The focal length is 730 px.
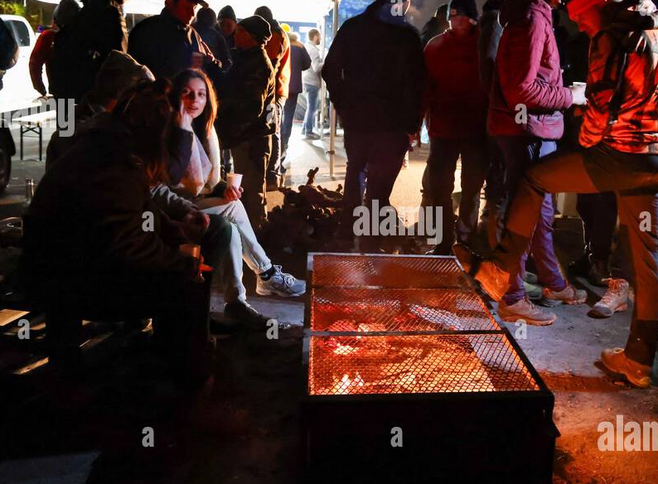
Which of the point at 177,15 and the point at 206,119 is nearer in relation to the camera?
the point at 206,119

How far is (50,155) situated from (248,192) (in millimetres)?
2614

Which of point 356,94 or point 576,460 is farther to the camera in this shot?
point 356,94

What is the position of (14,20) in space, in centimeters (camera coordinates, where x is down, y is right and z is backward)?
(-377, -533, -1321)

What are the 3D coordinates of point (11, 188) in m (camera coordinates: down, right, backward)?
(-0.68, -4.06, -9.89)

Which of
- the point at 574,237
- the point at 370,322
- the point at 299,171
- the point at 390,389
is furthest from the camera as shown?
the point at 299,171

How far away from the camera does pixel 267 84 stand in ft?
23.9

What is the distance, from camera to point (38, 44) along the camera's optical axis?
9417mm

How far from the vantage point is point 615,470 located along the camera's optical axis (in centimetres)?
315

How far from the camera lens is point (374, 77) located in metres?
6.17

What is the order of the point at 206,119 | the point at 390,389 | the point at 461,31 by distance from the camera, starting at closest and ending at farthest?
1. the point at 390,389
2. the point at 206,119
3. the point at 461,31

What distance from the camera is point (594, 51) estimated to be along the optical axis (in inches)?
159

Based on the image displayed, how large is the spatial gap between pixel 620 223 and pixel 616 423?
117 centimetres

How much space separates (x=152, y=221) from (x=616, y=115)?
2524 millimetres

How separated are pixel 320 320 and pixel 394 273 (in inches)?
35.2

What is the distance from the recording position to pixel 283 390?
13.1 ft

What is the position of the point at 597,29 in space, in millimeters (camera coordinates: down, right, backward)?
(-1221, 1537, -4127)

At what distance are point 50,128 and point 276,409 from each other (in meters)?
14.3

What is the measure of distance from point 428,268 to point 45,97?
660 cm

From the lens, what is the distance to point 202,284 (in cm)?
378

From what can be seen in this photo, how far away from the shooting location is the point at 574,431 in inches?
138

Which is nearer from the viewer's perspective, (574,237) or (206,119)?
(206,119)

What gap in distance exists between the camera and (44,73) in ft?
37.1
